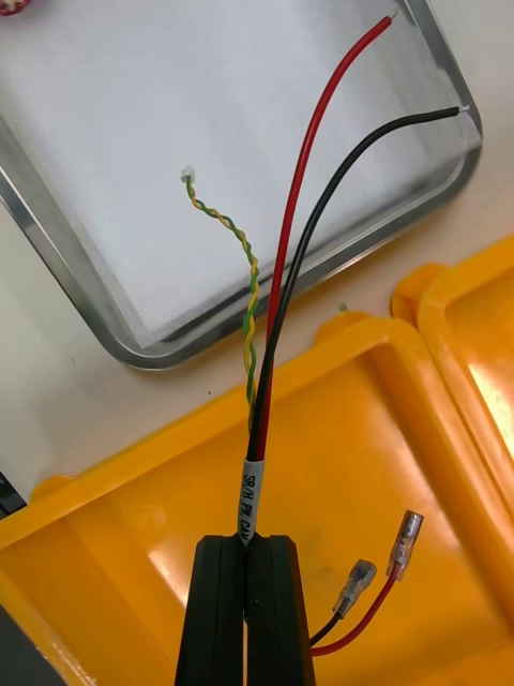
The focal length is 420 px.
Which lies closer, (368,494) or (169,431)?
(169,431)

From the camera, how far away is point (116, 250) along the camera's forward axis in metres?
0.276

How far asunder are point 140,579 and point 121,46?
375 millimetres

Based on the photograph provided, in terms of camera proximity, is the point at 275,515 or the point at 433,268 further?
the point at 275,515

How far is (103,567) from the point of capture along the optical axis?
0.330 metres

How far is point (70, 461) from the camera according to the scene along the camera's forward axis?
316mm

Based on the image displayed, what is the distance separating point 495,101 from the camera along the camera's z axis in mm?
262

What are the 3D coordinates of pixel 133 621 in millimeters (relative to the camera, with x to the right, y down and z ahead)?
(-92, 224, 336)

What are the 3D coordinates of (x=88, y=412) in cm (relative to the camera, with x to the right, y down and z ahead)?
(-11.7, 5.1, 30.8)

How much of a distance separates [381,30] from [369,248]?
0.405 ft

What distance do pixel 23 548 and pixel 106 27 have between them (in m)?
0.331

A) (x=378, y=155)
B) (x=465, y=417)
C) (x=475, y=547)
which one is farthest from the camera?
(x=475, y=547)

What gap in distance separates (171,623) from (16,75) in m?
0.409

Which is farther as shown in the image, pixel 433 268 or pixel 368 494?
pixel 368 494

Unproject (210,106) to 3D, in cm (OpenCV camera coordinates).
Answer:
(-2.3, -14.4, 25.7)

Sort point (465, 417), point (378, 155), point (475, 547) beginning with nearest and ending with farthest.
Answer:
point (465, 417) < point (378, 155) < point (475, 547)

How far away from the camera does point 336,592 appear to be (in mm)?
336

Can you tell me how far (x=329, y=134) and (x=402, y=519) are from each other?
278 millimetres

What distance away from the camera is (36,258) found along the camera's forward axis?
11.23 inches

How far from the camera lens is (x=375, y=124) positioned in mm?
259

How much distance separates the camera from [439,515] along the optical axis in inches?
12.63

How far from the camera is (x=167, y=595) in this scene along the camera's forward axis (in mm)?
336

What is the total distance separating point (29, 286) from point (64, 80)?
13.2 cm
